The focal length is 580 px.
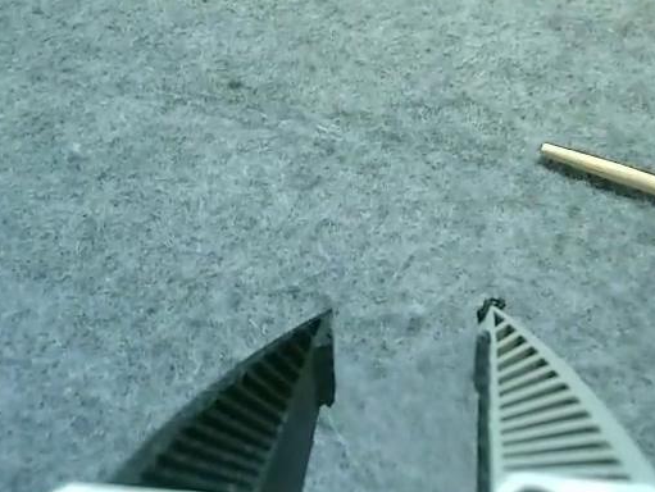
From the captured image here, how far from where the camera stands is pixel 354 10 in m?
0.224

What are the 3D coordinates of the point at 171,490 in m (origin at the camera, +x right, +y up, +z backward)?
(-0.022, -0.034, -0.083)

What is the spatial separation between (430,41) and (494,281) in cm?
9.6

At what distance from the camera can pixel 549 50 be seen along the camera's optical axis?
204 millimetres

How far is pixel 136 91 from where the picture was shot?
0.731ft

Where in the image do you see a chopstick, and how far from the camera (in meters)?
[654,186], 0.174 meters

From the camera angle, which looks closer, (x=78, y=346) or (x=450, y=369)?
(x=450, y=369)

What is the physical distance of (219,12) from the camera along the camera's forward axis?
234 mm

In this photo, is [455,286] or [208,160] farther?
[208,160]

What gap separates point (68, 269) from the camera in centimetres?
19.6

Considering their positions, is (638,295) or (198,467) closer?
(198,467)

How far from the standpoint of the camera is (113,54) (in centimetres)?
23.2

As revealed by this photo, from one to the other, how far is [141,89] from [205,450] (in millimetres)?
168

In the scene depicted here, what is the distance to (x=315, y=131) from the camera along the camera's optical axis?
0.204 metres

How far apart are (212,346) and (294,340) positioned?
6.1 centimetres

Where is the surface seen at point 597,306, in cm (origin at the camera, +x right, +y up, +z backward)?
(7.8, -1.8, -16.5)

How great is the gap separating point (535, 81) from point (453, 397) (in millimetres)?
114

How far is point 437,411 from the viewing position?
160 mm
